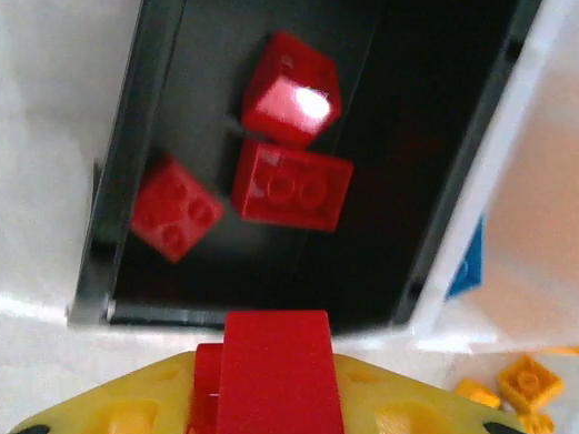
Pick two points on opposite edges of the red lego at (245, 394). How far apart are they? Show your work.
True size ~ 2.4 cm
Edge pixels: (192, 394), (339, 394)
Apparent size = 339 - 192 = 147 px
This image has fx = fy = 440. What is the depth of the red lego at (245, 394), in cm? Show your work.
Distance from the camera = focal length * true size / apparent size = 440 * 2.4 / 147 = 7.2 cm
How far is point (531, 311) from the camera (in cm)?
24.0
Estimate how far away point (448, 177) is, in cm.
15.3
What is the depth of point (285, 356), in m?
0.075
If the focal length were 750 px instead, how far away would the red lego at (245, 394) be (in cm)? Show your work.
Distance from the camera = focal length * true size / apparent size = 750 * 2.4 / 147 = 12.2 cm
